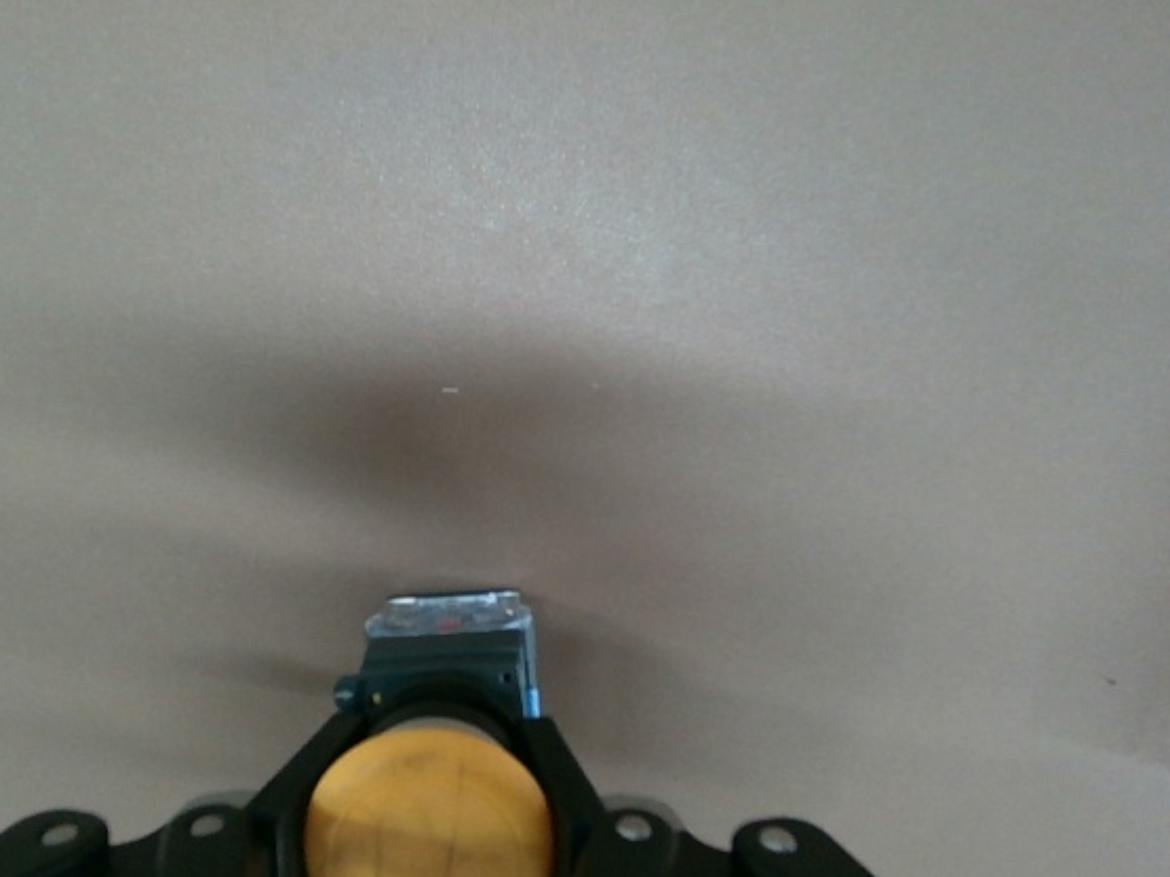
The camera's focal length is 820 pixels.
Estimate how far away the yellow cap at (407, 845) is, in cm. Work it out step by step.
Physical span ~ 3.7 cm
Edges: (306, 845), (551, 845)
Apparent span = 551 - 306 = 245 px
Depth = focal length * physical span / apparent span = 820 * 3.7 / 245 = 12.4 cm
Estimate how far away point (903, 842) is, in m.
0.209
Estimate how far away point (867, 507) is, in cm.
19.4
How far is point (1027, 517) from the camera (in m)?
0.194
